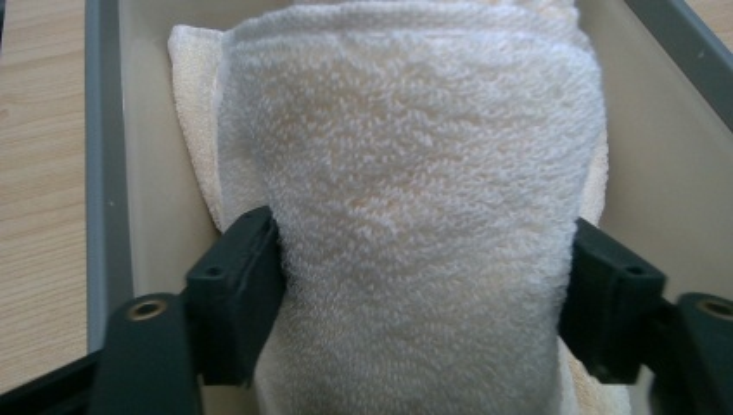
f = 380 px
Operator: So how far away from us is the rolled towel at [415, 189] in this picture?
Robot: 2.7 inches
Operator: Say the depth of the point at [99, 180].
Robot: 4.0 inches
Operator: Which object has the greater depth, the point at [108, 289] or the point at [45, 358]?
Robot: The point at [45, 358]
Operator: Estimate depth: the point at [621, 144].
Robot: 6.2 inches
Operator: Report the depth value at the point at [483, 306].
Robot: 2.8 inches
